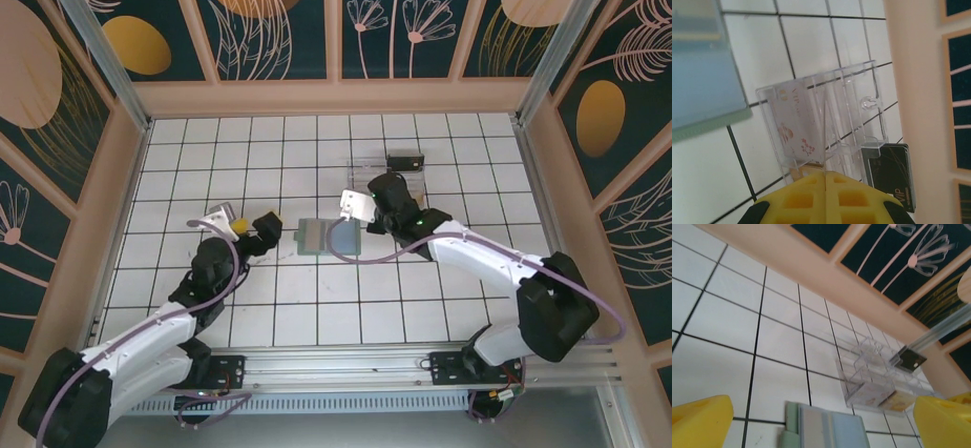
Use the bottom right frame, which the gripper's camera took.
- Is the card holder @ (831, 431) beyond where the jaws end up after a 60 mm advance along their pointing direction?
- yep
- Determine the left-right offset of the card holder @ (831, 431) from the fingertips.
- right by 14 mm
